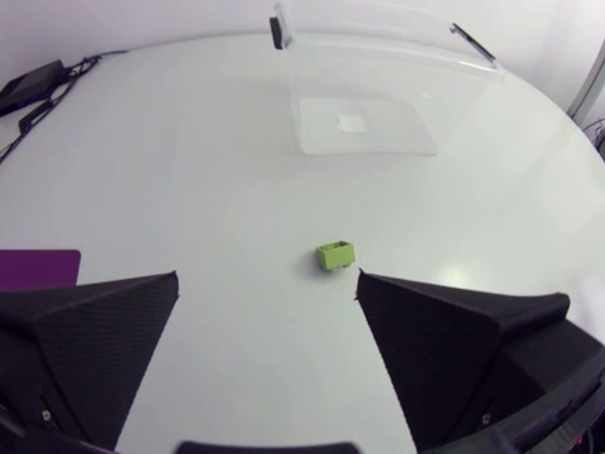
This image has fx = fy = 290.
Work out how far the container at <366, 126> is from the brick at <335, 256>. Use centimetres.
About 18.0 centimetres
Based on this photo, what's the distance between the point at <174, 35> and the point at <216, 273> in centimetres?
About 61.5 centimetres
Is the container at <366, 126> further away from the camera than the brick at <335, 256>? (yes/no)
Yes
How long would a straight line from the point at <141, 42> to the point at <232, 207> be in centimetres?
About 57.2 centimetres
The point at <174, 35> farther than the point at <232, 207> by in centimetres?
About 20.2 centimetres
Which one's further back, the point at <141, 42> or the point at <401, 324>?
The point at <141, 42>
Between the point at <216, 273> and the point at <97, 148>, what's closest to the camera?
The point at <216, 273>
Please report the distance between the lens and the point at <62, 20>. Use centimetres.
About 37.7 centimetres
